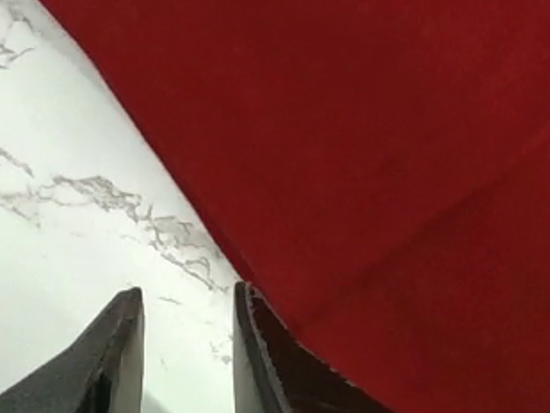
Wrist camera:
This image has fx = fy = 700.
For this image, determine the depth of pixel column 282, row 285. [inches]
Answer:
around 9.5 inches
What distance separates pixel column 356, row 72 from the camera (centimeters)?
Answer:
around 23.2 centimeters
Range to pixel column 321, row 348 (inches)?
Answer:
around 9.8 inches
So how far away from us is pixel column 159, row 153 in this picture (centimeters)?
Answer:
around 24.8 centimeters
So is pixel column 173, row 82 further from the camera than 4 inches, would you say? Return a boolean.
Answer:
true
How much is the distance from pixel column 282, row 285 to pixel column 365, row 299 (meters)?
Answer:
around 0.030 meters
